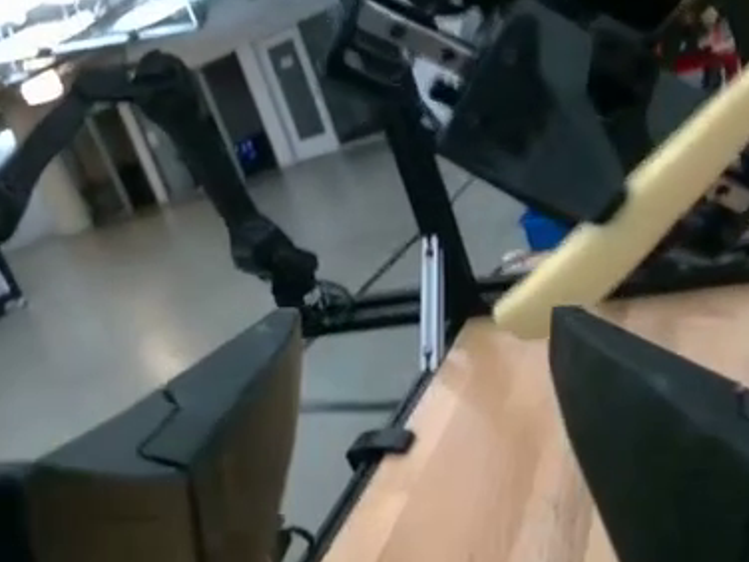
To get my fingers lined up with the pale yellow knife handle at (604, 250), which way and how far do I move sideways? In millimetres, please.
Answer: Right 55 mm.
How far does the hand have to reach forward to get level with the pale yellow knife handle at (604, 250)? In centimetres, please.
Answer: Approx. 6.4 cm.
